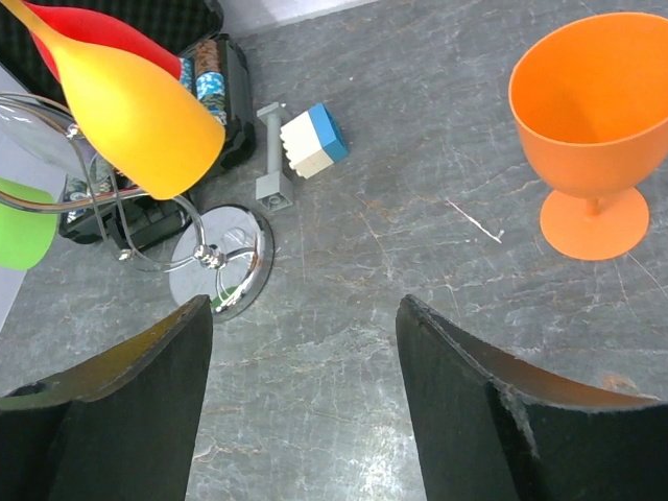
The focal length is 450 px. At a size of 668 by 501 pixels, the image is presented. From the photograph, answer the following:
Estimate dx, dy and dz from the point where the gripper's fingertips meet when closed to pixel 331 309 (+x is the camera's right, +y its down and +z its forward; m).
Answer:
(0.007, 0.041, 0.297)

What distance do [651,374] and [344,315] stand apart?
23.9cm

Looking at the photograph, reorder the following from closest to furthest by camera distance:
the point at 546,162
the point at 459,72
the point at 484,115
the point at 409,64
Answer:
the point at 546,162 < the point at 484,115 < the point at 459,72 < the point at 409,64

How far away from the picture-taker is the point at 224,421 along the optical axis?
0.451 m

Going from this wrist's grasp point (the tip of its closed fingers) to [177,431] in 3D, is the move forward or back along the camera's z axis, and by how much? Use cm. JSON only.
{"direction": "back", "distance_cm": 4.4}

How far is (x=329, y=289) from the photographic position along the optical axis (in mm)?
456

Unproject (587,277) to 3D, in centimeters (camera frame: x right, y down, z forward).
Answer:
(19.4, 2.1, 35.6)

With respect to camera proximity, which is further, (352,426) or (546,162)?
(352,426)

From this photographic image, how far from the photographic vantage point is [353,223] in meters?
0.473

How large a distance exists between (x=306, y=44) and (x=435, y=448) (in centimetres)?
61.6

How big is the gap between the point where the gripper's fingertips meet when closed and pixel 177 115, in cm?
21.0

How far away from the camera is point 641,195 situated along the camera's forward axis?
1.182 feet

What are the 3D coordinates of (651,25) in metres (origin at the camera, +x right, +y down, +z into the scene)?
(0.161, -0.114, 0.238)

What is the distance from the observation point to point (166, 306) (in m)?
0.552

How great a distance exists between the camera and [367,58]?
55.5 centimetres

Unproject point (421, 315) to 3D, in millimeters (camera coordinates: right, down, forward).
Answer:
(23, 17, 120)

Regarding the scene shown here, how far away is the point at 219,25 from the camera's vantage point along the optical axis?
2.085 feet

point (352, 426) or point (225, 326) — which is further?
point (225, 326)

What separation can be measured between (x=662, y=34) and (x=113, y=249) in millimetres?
646

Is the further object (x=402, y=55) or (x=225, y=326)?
(x=402, y=55)

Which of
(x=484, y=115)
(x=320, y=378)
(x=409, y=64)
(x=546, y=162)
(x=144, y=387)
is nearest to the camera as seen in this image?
(x=144, y=387)

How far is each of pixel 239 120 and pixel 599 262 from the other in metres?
0.413

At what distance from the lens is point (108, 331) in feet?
1.925

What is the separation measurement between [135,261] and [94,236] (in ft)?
0.320

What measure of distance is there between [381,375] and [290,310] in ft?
0.395

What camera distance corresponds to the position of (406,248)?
0.434 m

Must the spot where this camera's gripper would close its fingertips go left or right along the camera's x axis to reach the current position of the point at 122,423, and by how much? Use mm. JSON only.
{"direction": "left", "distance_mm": 26}
